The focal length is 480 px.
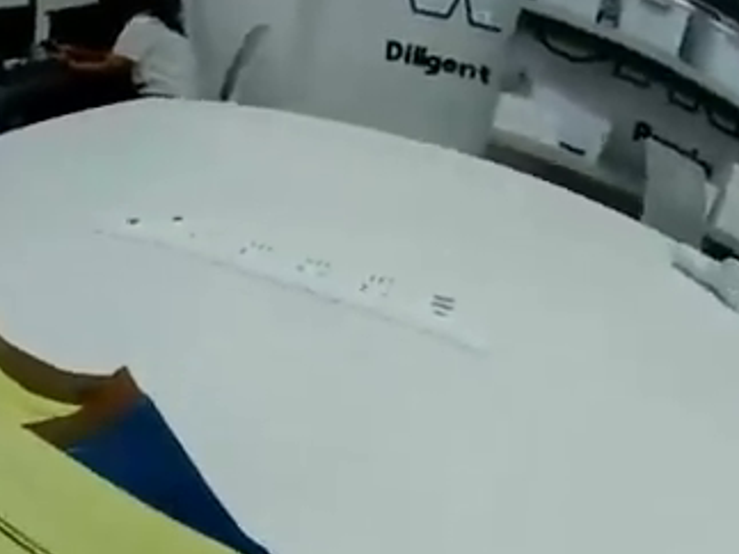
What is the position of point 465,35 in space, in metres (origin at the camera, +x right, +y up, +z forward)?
(0.506, 1.230, 2.191)

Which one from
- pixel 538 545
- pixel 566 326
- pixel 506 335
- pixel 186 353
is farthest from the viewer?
pixel 566 326

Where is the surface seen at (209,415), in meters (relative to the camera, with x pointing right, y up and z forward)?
(-0.065, -0.055, 0.183)

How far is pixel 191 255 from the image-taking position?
11.91 inches

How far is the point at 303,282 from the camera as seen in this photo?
29.5 centimetres

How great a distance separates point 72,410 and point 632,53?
2.449 meters

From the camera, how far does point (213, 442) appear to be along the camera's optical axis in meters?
0.170

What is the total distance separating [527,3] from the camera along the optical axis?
5.032 ft

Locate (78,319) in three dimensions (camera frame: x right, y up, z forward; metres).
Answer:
(-0.150, -0.016, 0.219)

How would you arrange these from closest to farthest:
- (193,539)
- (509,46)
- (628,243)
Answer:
1. (193,539)
2. (628,243)
3. (509,46)

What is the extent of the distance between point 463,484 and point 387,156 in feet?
1.816

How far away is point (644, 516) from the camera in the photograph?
0.595 ft

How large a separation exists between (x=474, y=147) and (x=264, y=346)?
235.1 cm

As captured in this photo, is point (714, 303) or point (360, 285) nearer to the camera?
point (360, 285)

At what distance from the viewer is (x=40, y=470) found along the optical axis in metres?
0.126

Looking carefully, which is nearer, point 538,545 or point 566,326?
point 538,545

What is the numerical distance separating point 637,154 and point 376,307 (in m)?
2.433

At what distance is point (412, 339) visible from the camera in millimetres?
264

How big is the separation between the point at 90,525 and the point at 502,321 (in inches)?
10.36

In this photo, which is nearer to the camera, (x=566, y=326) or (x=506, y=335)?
(x=506, y=335)

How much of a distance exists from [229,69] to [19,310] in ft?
7.041

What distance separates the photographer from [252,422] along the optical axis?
0.605 feet

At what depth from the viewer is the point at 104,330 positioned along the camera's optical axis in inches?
8.51
